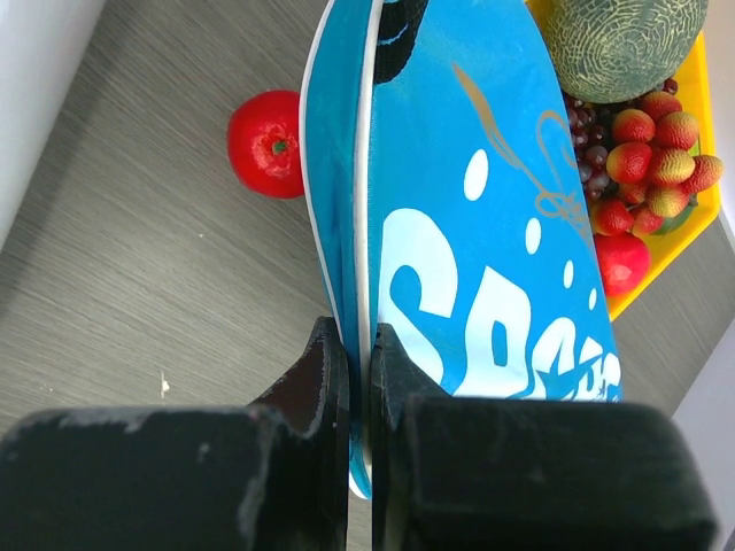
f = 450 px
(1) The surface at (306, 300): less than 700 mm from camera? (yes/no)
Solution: Yes.
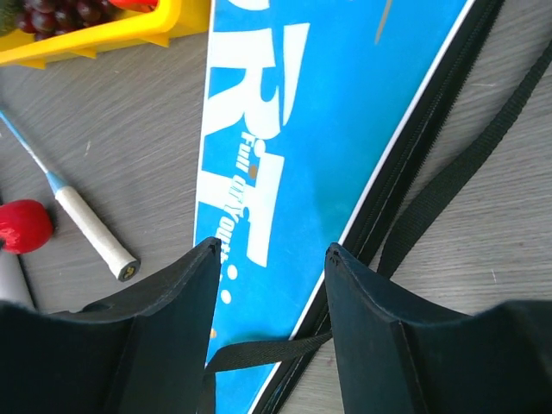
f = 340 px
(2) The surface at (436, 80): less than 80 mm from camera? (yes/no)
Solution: No.
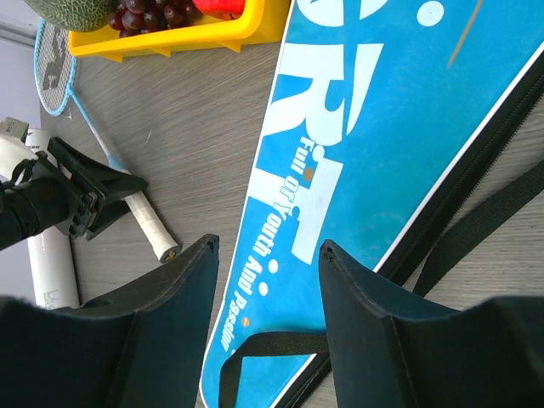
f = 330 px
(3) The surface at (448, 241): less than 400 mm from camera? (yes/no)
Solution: Yes.
